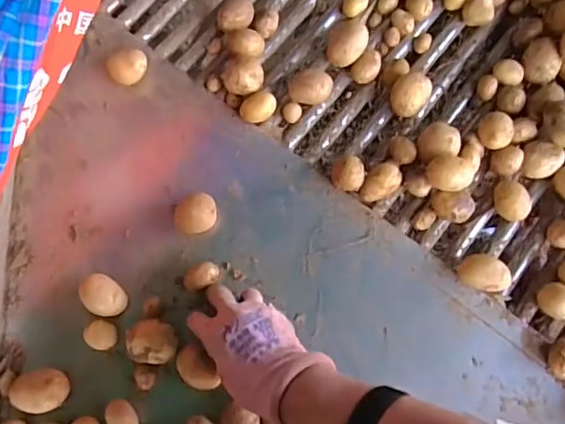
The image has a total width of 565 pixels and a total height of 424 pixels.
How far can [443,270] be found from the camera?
1.828ft

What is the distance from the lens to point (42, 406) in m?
0.50

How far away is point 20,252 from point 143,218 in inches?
5.08

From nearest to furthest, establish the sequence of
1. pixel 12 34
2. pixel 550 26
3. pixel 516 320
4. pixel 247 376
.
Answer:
pixel 12 34 → pixel 247 376 → pixel 516 320 → pixel 550 26

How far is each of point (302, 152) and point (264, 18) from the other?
167 millimetres

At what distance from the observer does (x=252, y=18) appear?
61.9 centimetres

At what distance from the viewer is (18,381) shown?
1.674 ft

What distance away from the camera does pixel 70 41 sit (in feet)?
1.57

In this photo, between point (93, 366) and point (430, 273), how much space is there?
358 millimetres

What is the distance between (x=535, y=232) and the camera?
580 mm

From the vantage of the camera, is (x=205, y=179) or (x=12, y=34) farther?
(x=205, y=179)

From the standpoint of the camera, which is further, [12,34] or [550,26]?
[550,26]

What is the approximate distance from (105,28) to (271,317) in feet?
1.32

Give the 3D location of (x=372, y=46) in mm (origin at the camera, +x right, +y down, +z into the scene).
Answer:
(107, -198, 635)

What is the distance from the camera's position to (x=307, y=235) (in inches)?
22.23

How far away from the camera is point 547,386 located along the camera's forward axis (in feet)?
1.73

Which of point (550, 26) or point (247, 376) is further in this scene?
point (550, 26)

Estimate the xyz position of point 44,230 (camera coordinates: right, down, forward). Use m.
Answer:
(-0.251, 0.019, 0.564)

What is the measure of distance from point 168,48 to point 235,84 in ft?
0.37

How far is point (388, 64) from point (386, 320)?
28.7 cm

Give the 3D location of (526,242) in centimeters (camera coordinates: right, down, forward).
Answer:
(26.7, 3.3, 58.1)

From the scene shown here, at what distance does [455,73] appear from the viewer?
2.045 feet

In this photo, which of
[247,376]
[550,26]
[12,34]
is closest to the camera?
[12,34]
